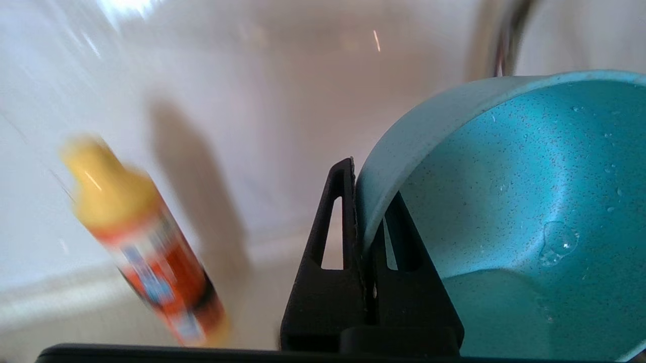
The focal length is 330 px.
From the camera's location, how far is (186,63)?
0.840 feet

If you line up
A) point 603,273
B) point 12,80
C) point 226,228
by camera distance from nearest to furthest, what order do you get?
point 603,273
point 12,80
point 226,228

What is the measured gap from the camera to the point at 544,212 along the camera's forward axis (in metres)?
0.155

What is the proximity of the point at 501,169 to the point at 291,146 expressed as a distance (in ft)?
0.647

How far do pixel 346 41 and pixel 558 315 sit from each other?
0.238 meters

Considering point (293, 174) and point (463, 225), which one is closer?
point (463, 225)

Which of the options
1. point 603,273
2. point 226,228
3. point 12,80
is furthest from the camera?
point 226,228

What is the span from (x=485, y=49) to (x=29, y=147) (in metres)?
0.402

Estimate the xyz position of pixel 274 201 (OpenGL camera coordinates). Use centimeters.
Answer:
(-5.0, -1.5, -33.3)

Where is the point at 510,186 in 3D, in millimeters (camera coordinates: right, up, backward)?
(87, 0, -152)

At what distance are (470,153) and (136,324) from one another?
1.261 feet

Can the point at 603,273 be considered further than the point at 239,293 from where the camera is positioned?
No

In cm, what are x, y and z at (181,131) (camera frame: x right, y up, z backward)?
(-12.2, 4.7, -28.0)

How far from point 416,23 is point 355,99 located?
8.1cm

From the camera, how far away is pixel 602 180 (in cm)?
13.9

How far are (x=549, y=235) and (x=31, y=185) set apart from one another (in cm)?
37.4

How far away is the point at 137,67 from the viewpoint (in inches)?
9.83

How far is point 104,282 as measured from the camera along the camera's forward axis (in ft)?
1.100

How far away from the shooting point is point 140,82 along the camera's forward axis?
0.255m

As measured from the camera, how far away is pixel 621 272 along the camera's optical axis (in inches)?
5.38

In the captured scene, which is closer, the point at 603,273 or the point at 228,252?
the point at 603,273

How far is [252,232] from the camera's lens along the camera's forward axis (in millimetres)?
344

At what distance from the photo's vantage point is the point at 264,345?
1.107 ft
